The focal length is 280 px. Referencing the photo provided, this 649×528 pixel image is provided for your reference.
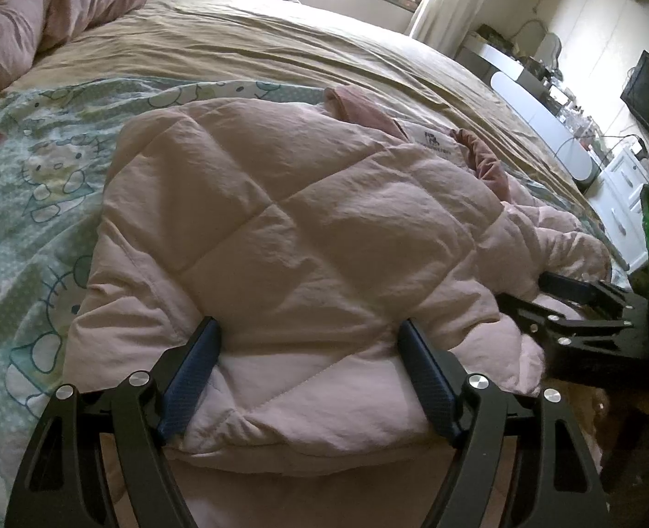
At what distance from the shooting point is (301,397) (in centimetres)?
8.8

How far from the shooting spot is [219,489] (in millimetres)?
83

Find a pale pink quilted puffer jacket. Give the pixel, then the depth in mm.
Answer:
(285,216), 117 mm

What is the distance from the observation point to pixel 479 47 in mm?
1643

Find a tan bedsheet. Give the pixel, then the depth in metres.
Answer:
(261, 36), 0.426 metres

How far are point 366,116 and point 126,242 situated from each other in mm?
206

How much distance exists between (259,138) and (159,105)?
179mm

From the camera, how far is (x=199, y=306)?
0.350 ft

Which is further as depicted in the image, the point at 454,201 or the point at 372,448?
the point at 454,201

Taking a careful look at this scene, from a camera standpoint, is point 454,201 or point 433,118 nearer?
point 454,201

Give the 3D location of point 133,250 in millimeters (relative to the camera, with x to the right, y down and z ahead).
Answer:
(-80, -5, 99)

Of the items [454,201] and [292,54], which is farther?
[292,54]

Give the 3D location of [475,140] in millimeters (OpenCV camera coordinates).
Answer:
(197, -156, 304)

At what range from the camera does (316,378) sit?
9.8cm

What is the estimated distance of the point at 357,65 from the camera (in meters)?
0.438

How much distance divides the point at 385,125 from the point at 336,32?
0.649 metres

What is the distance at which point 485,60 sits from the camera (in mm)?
1625

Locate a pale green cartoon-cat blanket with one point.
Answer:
(32, 180)

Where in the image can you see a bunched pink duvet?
(32, 5)

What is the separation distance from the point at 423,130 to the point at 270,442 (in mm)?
317

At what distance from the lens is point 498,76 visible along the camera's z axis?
4.905 ft
